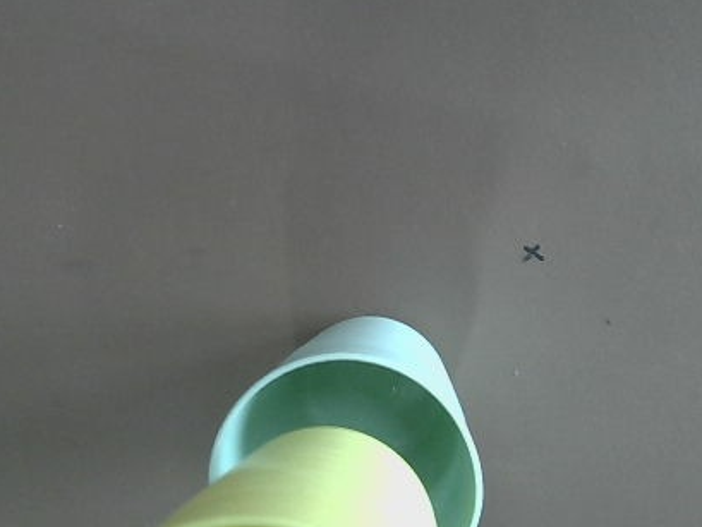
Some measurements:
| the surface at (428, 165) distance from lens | 28.5 cm |
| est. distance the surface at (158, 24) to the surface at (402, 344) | 14.4 cm |
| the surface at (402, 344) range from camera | 25.5 cm |
